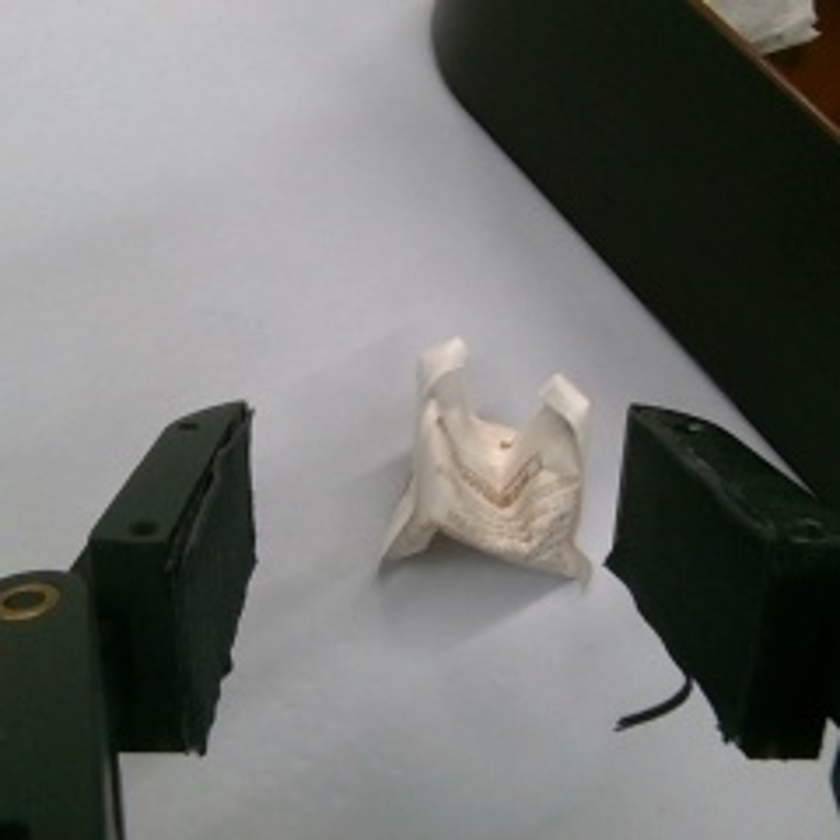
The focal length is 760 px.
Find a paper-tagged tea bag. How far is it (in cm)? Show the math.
Pixel: (491, 495)
Edges: (414, 448), (581, 466)
Size in pixels = √((581 − 414)² + (466 − 448)²) = 168 px
Physical size ≈ 2.6 cm
Depth = focal length × physical size / size in pixels = 760 × 2.6 / 168 = 11.8 cm
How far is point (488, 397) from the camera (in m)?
0.165
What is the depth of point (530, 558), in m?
0.119
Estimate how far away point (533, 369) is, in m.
0.168
